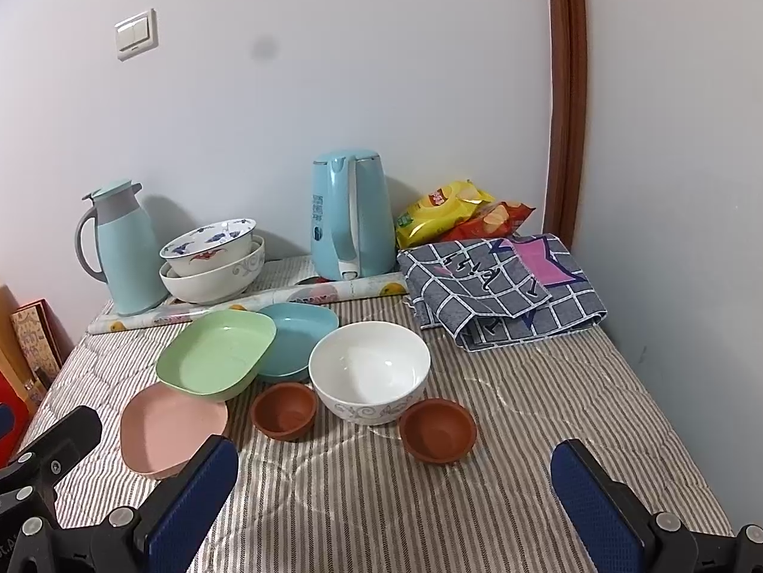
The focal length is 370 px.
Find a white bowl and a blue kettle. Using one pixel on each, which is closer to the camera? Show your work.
White bowl: pixel (369, 370), depth ≈ 41.1 cm
Blue kettle: pixel (352, 227), depth ≈ 52.6 cm
Comparison: 41.1 < 52.6
Closer: white bowl
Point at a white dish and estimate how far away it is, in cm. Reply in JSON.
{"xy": [229, 243], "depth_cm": 51.7}
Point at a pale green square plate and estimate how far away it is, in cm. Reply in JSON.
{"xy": [213, 359], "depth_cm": 41.8}
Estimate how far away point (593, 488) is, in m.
0.08
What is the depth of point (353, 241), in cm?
53.7
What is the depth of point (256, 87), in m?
0.51
